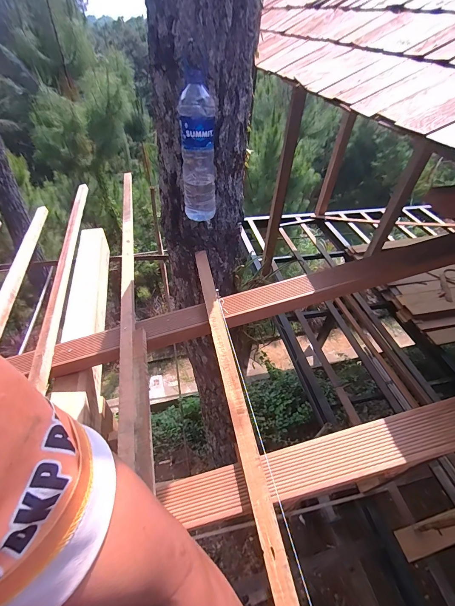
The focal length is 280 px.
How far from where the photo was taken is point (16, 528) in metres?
0.141

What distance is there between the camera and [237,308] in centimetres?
70.3

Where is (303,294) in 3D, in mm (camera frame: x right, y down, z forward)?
(188, -22, 698)

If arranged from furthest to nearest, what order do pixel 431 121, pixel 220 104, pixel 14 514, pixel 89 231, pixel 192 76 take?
pixel 89 231, pixel 220 104, pixel 192 76, pixel 431 121, pixel 14 514

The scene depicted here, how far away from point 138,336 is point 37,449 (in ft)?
1.680

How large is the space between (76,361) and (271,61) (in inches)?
53.73

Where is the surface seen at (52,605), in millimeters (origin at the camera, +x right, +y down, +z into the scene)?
(-97, 168, 156)

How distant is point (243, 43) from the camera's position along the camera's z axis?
24.83 inches

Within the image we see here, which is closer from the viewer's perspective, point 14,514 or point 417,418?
point 14,514

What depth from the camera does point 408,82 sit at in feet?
2.095

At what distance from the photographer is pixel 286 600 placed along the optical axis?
13.66 inches

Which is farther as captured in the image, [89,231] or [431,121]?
[89,231]

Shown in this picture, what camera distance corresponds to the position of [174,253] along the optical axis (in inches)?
37.80

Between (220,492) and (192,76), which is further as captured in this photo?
(192,76)

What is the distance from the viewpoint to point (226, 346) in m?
0.604

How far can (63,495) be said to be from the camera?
16.1cm

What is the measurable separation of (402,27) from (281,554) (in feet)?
4.401

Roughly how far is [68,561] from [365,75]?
106.7cm

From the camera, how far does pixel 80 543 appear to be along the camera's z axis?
0.537 ft

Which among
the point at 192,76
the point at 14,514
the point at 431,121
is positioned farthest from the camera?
the point at 192,76

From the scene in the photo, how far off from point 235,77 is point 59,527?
831mm

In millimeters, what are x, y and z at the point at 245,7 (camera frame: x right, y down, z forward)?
(37, -624, 596)

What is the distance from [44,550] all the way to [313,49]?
147.4 centimetres
